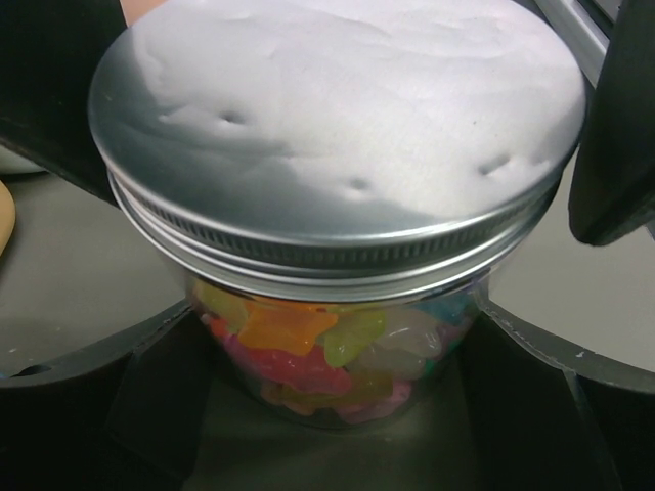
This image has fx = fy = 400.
Q1. Tell me the distance from the camera to pixel <251, 440>. (Unit: mm)
A1. Approximately 125 millimetres

Q2. Tell me the distance from the camera to pixel <219, 354>. (Unit: mm)
A2. Approximately 140 millimetres

Q3. Tell me the distance from the camera to pixel <551, 376>. (Unit: mm)
A3. Approximately 76 millimetres

Q4. Tell me the distance from the camera to pixel <535, 385>. (Unit: mm)
A4. Approximately 82 millimetres

Q5. Tell me the distance from the camera to pixel <518, 441>. (Unit: mm)
A5. Approximately 90 millimetres

Q6. Tell me the distance from the camera to pixel <597, 275>. (Unit: mm)
A6. Approximately 160 millimetres

Q7. Estimate depth: pixel <483, 321>. (Unit: mm)
A7. Approximately 111 millimetres

